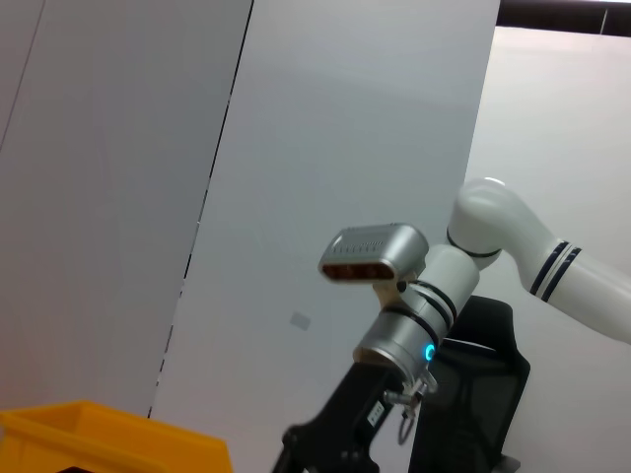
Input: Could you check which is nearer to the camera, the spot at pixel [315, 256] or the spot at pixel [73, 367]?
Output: the spot at pixel [73, 367]
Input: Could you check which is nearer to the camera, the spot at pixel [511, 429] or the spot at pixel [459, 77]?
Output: the spot at pixel [459, 77]
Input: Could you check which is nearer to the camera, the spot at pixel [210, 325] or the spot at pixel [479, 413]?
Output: the spot at pixel [210, 325]
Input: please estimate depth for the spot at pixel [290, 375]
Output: about 913 mm
